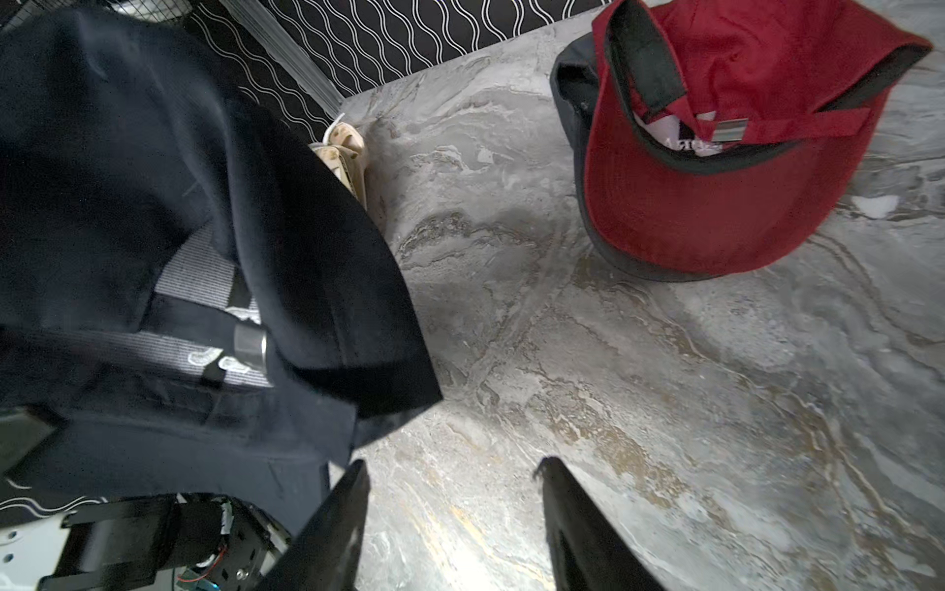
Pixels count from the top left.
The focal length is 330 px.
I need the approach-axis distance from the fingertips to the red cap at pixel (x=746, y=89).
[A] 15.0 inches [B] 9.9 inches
B
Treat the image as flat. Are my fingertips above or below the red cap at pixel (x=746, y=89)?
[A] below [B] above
A
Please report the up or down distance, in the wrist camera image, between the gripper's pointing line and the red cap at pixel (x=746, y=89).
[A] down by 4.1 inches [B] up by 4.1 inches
B
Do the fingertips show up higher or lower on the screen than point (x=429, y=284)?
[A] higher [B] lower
B
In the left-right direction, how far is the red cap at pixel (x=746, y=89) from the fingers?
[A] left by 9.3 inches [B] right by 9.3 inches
B
